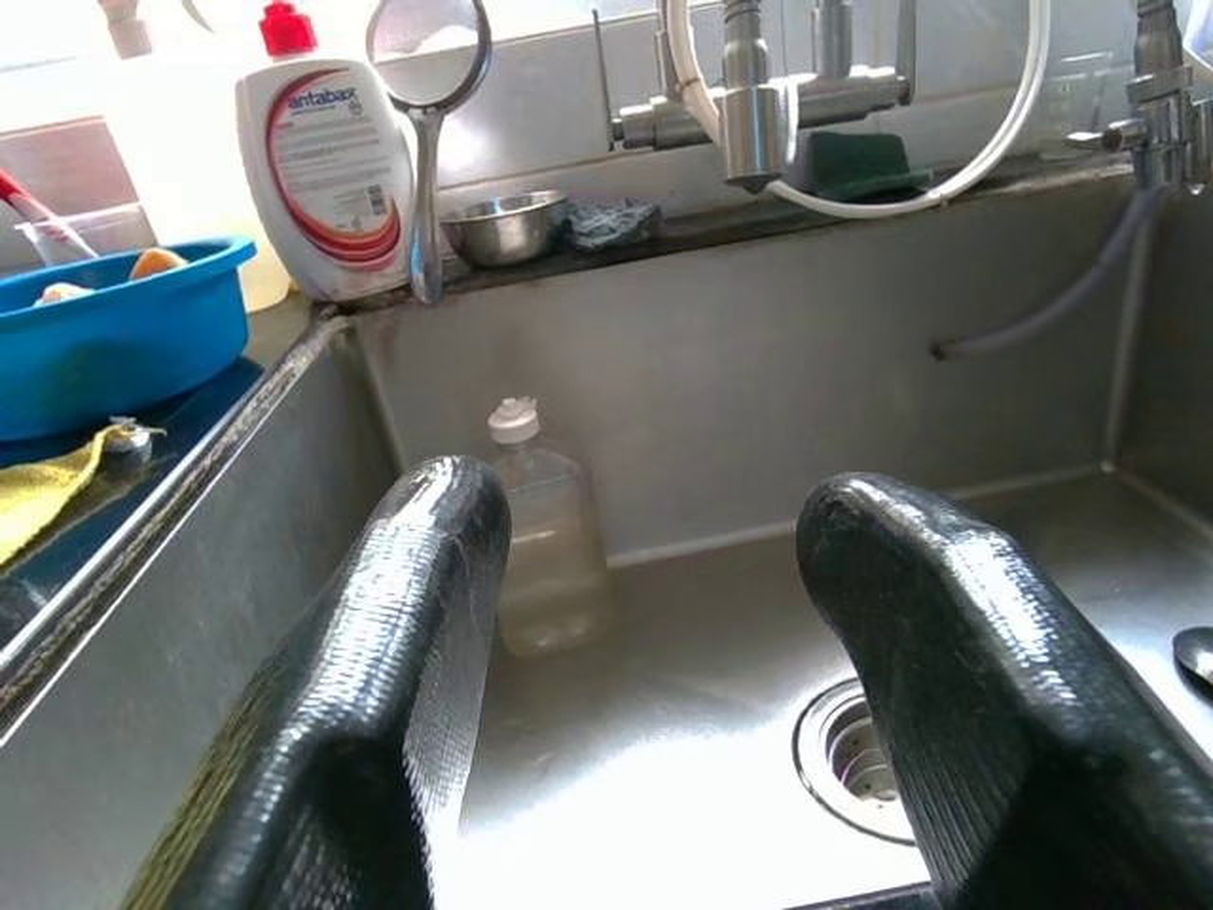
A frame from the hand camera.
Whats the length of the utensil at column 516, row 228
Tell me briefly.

End to end, the utensil at column 516, row 228 spans about 3.1 in.

